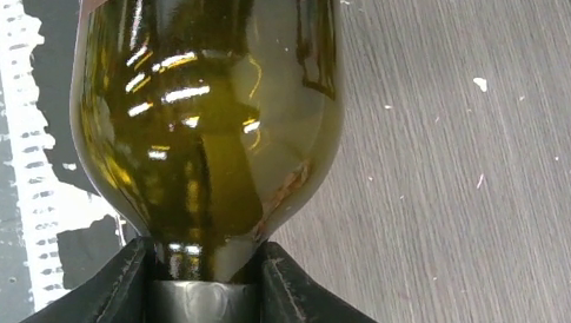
**Question:** Which has the larger distance to the camera, the spot at pixel [140, 249] or the spot at pixel [422, 0]? Answer in a sentence.
**Answer:** I'd go with the spot at pixel [422, 0].

**Question:** Where along the depth axis is the spot at pixel [466, 31], counting from the camera? Tell me briefly.
**Answer:** Depth: 36.5 centimetres.

**Question:** What's the distance from my viewpoint to the spot at pixel [134, 60]? Answer in a sentence.
**Answer:** It's 11.3 centimetres away.

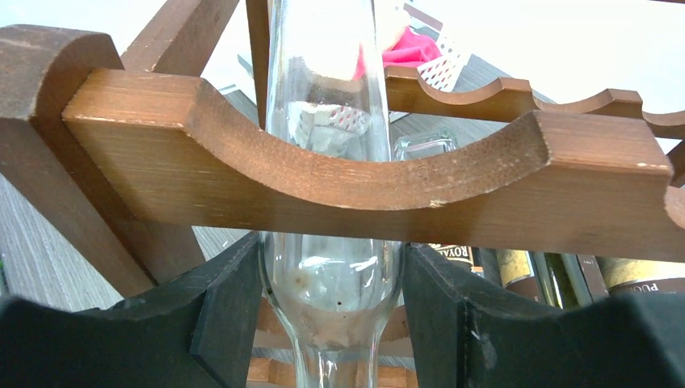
**Question:** Which has the larger distance to the camera, the spot at pixel [203, 326] or the spot at pixel [317, 109]? Answer in a sentence.
**Answer:** I'd go with the spot at pixel [317, 109].

**Question:** Where along the depth axis is the spot at pixel [100, 101], counting from the camera? Tell me briefly.
**Answer:** Depth: 6.7 centimetres.

**Question:** What's the distance from my viewpoint to the spot at pixel [279, 366]? Answer in a sentence.
**Answer:** It's 24.6 centimetres away.

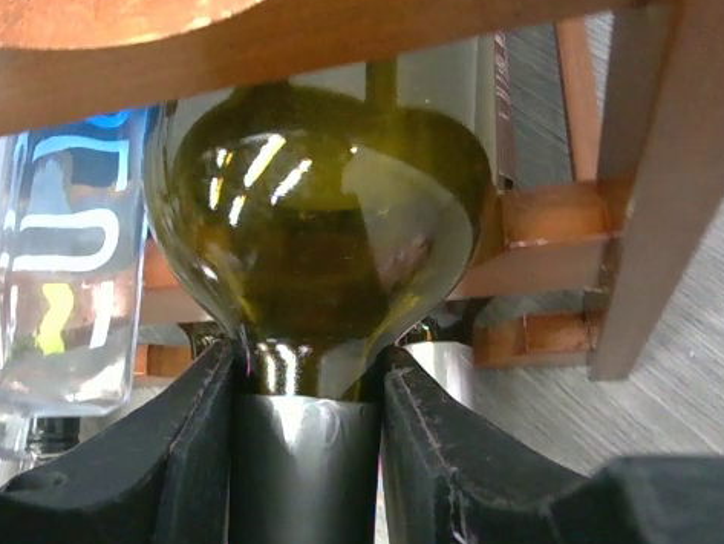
**Question:** Which has the larger distance to the camera, the spot at pixel [358, 327] or the spot at pixel [0, 411]? Answer in a sentence.
**Answer:** I'd go with the spot at pixel [0, 411].

**Question:** Where along the depth axis is the spot at pixel [351, 229], counting from the camera? Tell me briefly.
**Answer:** Depth: 11.2 centimetres.

**Question:** What's the distance from my viewpoint to the spot at pixel [221, 385]? Answer in a sentence.
**Answer:** It's 11.7 centimetres away.

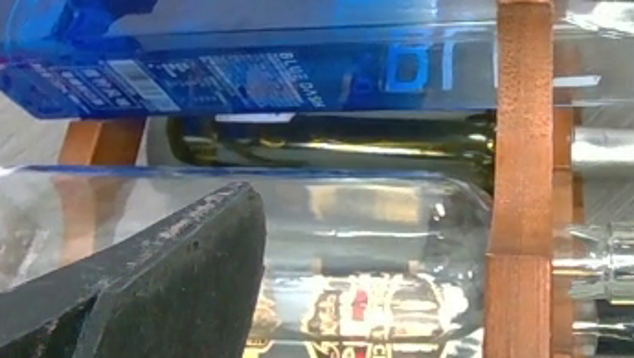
**Question:** Which has the larger distance to the camera, the spot at pixel [113, 195] or the spot at pixel [465, 129]? Answer in a sentence.
**Answer:** I'd go with the spot at pixel [465, 129].

**Question:** Where along the depth axis is the spot at pixel [305, 133], counting from the camera? Tell me briefly.
**Answer:** Depth: 41.6 centimetres.

**Question:** What's the distance from my viewpoint to the spot at pixel [56, 349]? Answer in a sentence.
**Answer:** It's 8.9 centimetres away.

